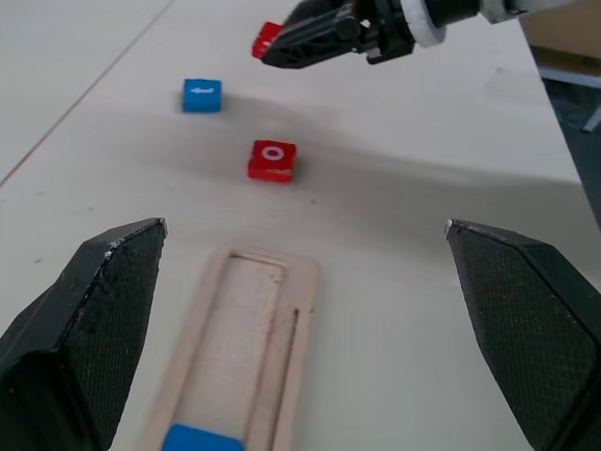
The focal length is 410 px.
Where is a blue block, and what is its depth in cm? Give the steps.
Location: (201, 97)
Opposite edges: (183, 95), (221, 95)
Apparent size = 221 - 183 = 38 px
True size ≈ 2.8 cm
Distance from the camera = focal length * true size / apparent size = 410 * 2.8 / 38 = 30.2 cm
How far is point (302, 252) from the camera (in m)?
0.24
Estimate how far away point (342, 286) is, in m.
0.23
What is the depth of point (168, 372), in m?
0.18
